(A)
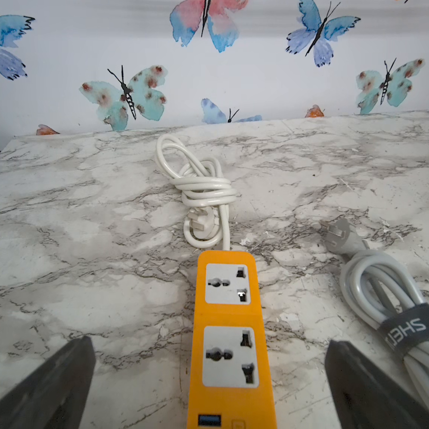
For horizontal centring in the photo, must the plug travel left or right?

left

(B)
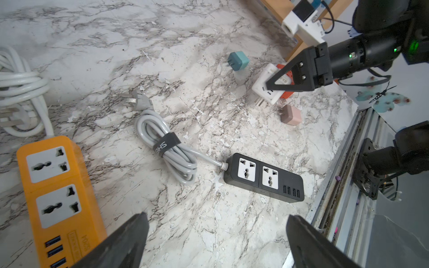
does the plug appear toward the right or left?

left

